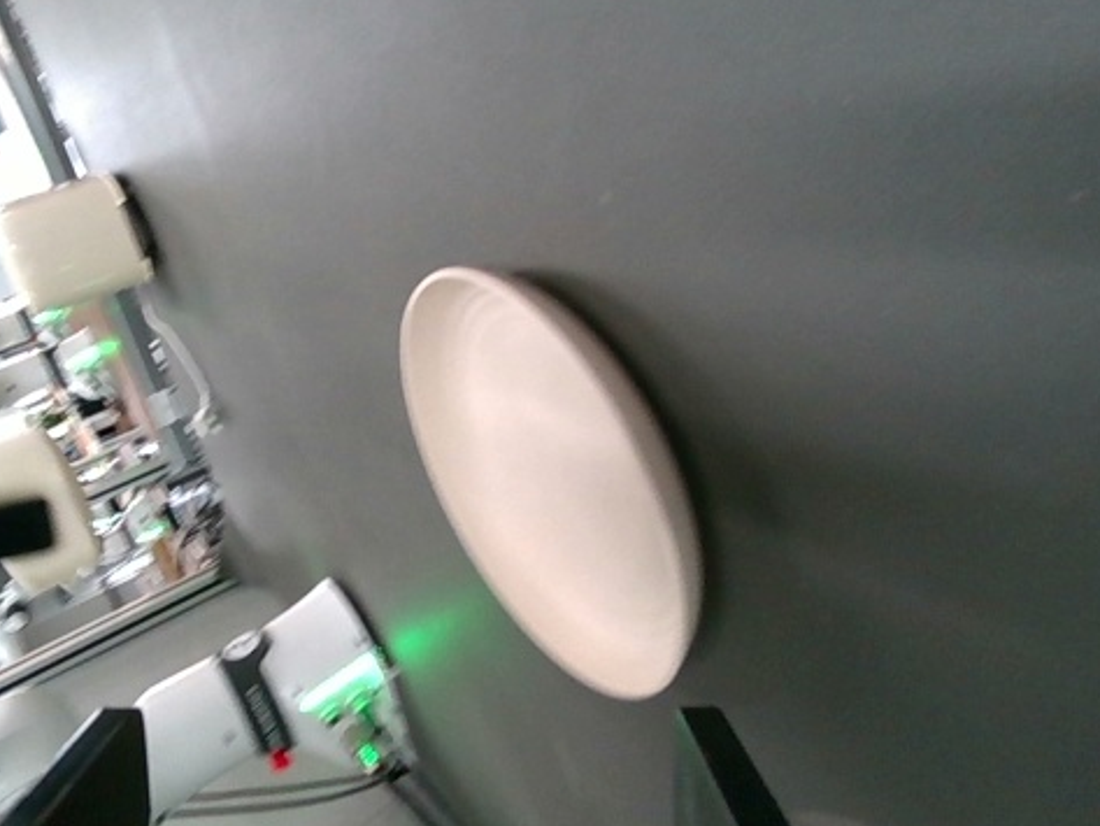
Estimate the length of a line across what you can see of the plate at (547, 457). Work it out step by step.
True span ≈ 18.6 cm
Edges: (451, 268), (662, 690)
Apparent span = √((662 - 451)² + (690 - 268)²) = 472 px
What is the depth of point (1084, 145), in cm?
16.9
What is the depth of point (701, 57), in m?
0.24
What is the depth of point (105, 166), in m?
1.09
